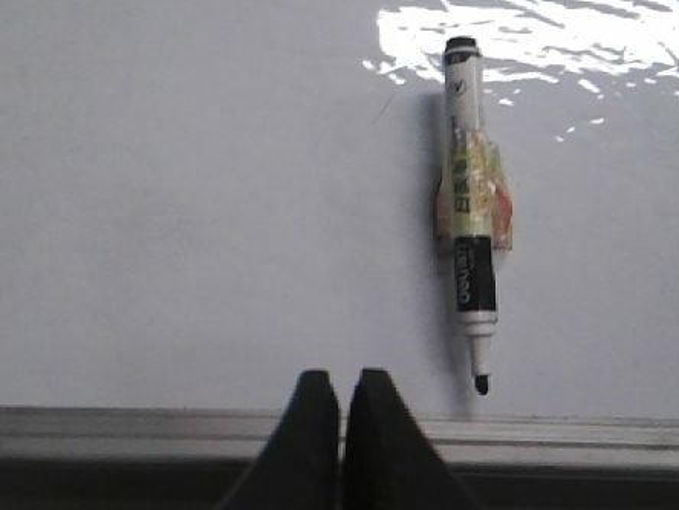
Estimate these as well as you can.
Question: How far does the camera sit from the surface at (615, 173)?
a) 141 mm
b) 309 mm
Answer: b

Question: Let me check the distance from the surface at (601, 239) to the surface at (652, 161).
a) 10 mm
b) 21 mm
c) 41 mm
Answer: c

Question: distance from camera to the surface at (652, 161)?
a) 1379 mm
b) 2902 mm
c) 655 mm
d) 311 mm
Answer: d

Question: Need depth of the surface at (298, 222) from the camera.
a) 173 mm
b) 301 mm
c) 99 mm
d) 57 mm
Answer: b

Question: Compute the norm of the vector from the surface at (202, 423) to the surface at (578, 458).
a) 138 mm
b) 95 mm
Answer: a

